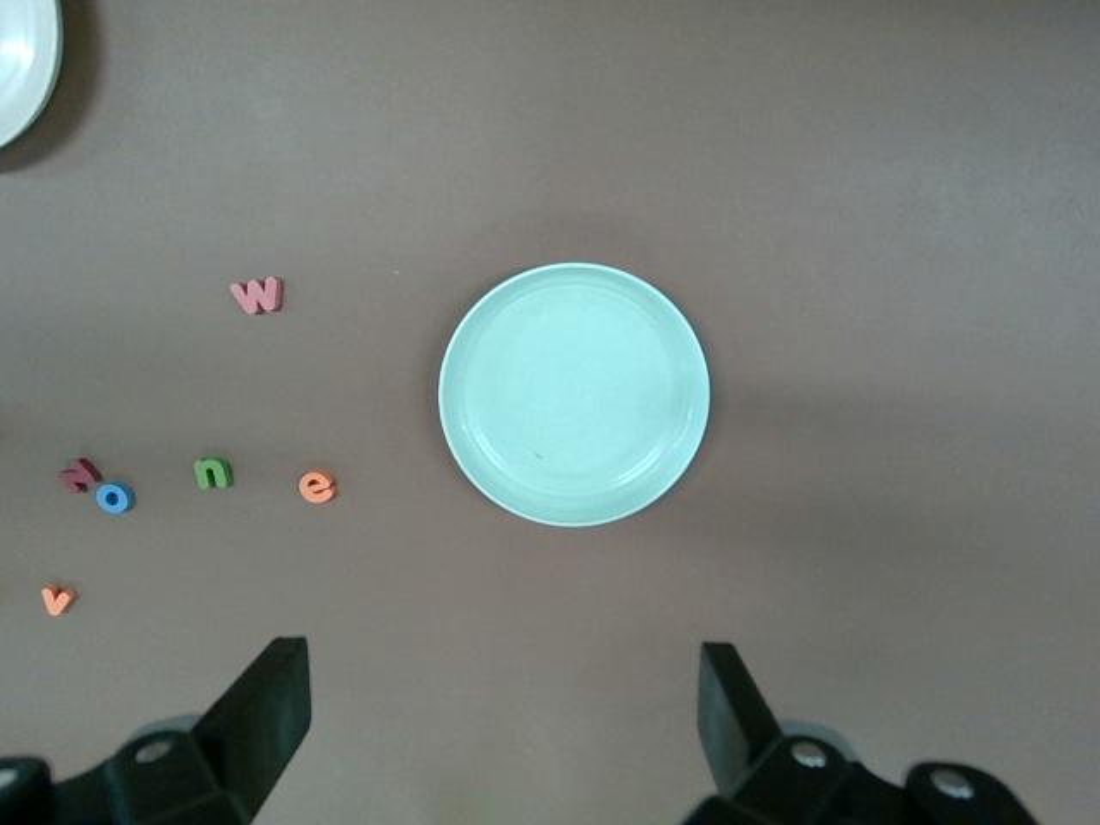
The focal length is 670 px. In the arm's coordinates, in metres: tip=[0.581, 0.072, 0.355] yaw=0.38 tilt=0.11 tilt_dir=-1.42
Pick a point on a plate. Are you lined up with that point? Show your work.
Plate: pixel (574, 385)
Where the gripper would land: (546, 391)
Gap right in the image ≈ 0.022 m
Gap up in the image ≈ 0.004 m
Image right, in the arm's axes = (cos(yaw), sin(yaw)) = (cos(0.38), sin(0.38)) = (0.929, 0.371)
Image up, in the arm's axes = (-sin(yaw), cos(yaw)) = (-0.371, 0.929)
Move = gap right · image right + gap up · image up = 0.022 · (0.929, 0.371) + 0.004 · (-0.371, 0.929) = (0.019, 0.012) m
Target = tip + move = (0.581, 0.072) + (0.019, 0.012) = (0.600, 0.084) m
Length of the move = √(0.019² + 0.012²) = 0.022 m
Lined up (within 0.02 m)? 0.022 ≥ 0.02, so no
